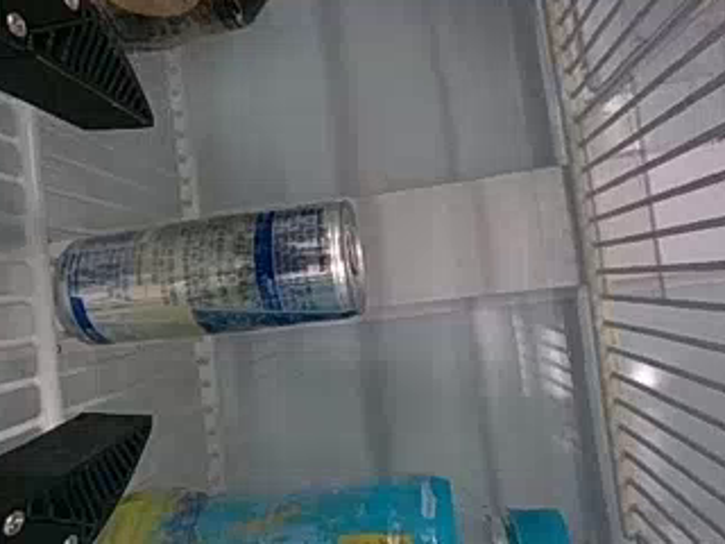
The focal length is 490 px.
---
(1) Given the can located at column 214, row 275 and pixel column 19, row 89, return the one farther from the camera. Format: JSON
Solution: {"answer": "can located at column 214, row 275"}
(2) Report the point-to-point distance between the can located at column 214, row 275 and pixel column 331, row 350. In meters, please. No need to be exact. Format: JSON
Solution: {"answer_m": 0.20}
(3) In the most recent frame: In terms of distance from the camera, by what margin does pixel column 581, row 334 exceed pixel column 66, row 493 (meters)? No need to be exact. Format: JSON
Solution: {"answer_m": 0.25}
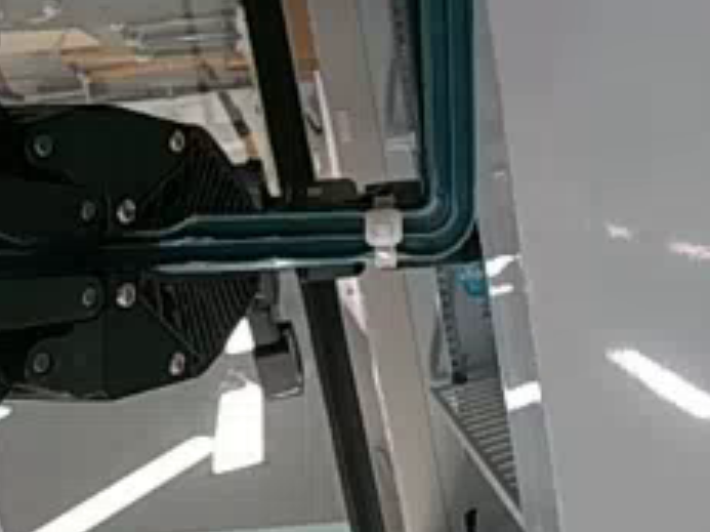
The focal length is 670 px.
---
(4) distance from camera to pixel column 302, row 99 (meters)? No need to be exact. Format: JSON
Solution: {"answer_m": 0.75}
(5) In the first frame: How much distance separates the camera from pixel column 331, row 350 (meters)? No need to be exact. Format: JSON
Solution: {"answer_m": 0.38}
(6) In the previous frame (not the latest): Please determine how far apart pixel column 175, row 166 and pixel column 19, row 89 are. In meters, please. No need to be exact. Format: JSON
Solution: {"answer_m": 0.25}
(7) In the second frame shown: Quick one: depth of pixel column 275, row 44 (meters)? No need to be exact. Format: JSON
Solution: {"answer_m": 0.73}
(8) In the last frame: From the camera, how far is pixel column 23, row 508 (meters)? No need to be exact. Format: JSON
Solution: {"answer_m": 0.93}
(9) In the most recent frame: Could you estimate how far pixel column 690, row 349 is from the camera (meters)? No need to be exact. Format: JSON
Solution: {"answer_m": 0.24}
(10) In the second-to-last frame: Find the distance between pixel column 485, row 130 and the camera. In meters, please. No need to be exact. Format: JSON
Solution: {"answer_m": 0.37}
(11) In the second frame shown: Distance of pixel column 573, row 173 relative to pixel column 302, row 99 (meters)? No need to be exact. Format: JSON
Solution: {"answer_m": 0.56}
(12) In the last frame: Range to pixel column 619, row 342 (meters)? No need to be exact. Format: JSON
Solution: {"answer_m": 0.24}
